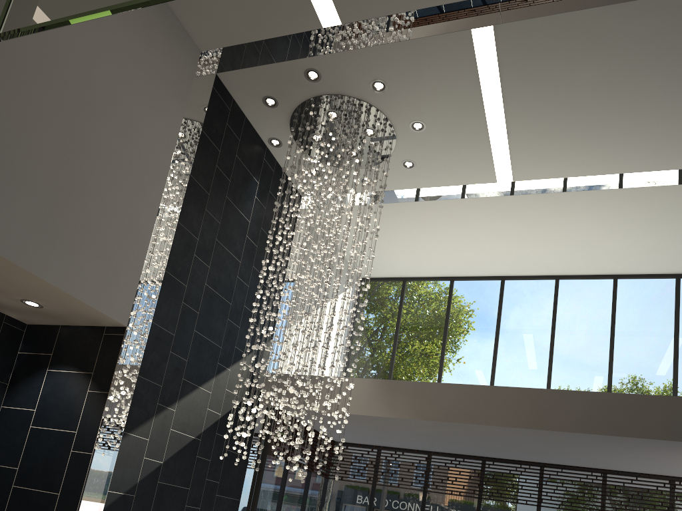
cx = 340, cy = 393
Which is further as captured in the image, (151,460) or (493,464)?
(493,464)

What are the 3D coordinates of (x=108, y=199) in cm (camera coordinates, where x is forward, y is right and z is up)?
(504, -204, 170)

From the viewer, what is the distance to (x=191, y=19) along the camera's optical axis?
18.7 feet

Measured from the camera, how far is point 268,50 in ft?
19.5

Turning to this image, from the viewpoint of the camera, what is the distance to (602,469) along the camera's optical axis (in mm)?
8351

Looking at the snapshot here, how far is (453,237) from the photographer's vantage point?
8.85 meters

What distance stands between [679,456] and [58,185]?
7.02 m

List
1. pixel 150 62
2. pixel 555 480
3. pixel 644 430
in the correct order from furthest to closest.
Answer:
pixel 555 480 → pixel 644 430 → pixel 150 62

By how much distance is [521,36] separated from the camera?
208 inches

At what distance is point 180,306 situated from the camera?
605cm

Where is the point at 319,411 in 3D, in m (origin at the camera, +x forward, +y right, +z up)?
(7.69, -0.29, -0.24)

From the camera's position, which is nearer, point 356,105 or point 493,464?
point 356,105

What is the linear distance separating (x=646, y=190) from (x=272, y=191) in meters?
4.71

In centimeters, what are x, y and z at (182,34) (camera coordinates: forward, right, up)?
(580, -160, 362)

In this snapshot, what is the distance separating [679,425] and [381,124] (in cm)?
472

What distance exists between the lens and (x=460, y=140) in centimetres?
674

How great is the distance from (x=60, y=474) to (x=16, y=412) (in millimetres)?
921

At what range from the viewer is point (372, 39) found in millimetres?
5586

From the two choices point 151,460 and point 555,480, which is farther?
point 555,480

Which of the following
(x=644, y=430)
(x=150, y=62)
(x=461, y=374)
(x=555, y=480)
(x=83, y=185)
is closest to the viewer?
(x=83, y=185)

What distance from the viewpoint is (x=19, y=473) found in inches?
209

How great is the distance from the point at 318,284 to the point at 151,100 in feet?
7.84

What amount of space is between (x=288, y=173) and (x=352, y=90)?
1.91 metres
